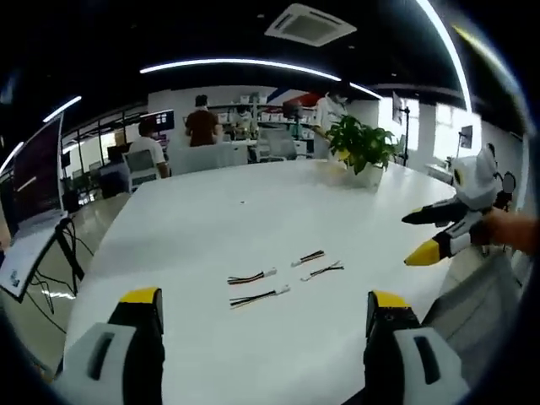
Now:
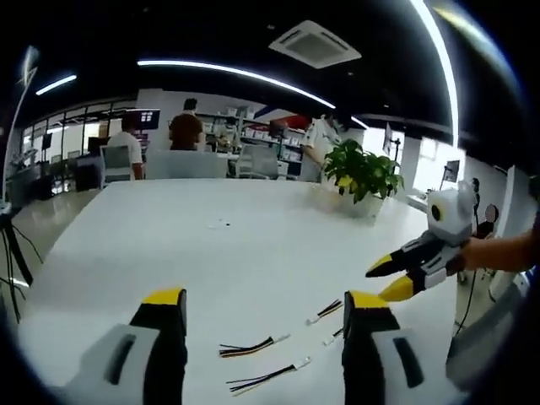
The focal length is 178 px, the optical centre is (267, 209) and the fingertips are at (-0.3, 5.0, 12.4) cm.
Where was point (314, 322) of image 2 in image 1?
[297, 265]
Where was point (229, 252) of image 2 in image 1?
[244, 222]
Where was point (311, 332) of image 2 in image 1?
[293, 271]
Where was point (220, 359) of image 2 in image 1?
[228, 285]
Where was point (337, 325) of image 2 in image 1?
[315, 268]
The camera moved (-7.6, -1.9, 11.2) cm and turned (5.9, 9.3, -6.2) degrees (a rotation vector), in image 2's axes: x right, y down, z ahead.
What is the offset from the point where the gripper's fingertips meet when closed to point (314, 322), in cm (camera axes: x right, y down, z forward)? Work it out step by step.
In image 1: (297, 265)
Lens distortion: too large to triangulate
Estimated depth ~ 21.5 cm
Right of the camera ~ 6.8 cm
Down from the camera ~ 16.5 cm
From the fingertips = (right, down, depth) - fingertips = (6.8, 16.5, 21.5) - (-0.3, 5.0, 12.4) = (7.1, 11.5, 9.1) cm
Between the fingers? no
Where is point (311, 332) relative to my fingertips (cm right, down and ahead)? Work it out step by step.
In image 1: (293, 271)
Lens distortion: too large to triangulate
Estimated depth ~ 19.6 cm
Right of the camera ~ 6.0 cm
Down from the camera ~ 16.9 cm
From the fingertips = (right, down, depth) - fingertips = (6.0, 16.9, 19.6) - (-0.3, 5.0, 12.4) = (6.3, 11.9, 7.2) cm
Between the fingers? no
